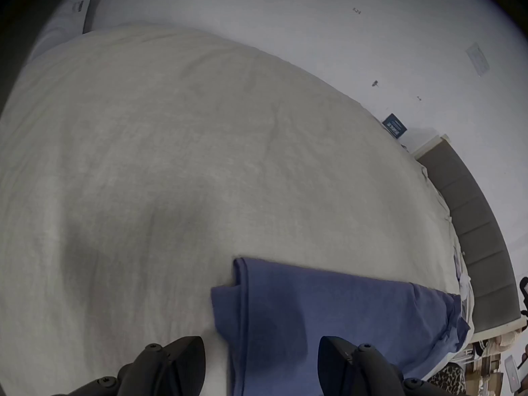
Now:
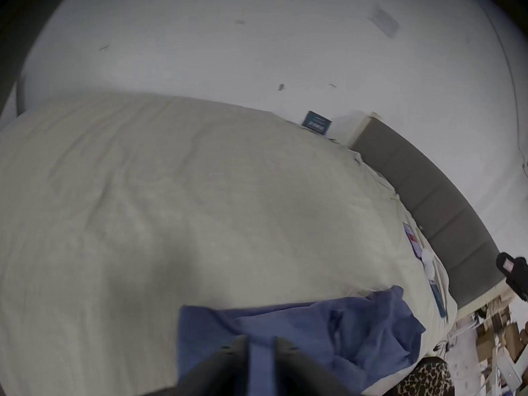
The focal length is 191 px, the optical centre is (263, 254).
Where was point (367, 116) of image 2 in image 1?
[439, 136]
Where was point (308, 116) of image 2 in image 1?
[389, 117]
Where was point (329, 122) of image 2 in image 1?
[404, 130]
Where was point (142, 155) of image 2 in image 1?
[295, 102]
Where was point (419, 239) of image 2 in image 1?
[460, 263]
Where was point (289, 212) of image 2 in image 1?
[403, 208]
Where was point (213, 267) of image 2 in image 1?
[380, 237]
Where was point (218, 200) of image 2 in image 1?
[369, 177]
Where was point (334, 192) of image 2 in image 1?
[418, 200]
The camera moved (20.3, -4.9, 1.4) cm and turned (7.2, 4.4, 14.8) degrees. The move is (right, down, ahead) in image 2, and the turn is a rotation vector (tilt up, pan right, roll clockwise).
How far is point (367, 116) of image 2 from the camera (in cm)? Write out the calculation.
In image 1: (439, 136)
Lens distortion: too large to triangulate
Depth by eye ≈ 92.1 cm
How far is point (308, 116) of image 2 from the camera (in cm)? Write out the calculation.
In image 1: (389, 117)
Lens distortion: too large to triangulate
Depth by eye ≈ 93.3 cm
